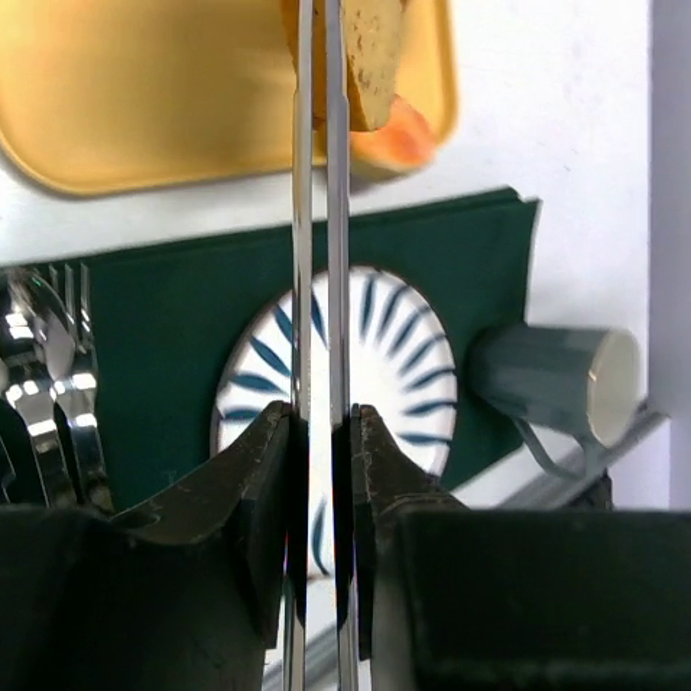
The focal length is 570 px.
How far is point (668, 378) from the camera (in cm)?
75.3
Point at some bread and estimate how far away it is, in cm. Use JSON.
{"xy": [372, 22], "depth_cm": 20.3}
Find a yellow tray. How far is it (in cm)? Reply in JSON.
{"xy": [112, 94], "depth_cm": 26.7}
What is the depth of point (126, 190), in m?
0.279
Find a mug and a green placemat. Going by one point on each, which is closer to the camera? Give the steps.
Mug: at (567, 382), depth ≈ 38.7 cm
Green placemat: at (175, 304), depth ≈ 28.7 cm
Comparison: 28.7 < 38.7
Closer: green placemat
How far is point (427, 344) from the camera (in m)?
0.415
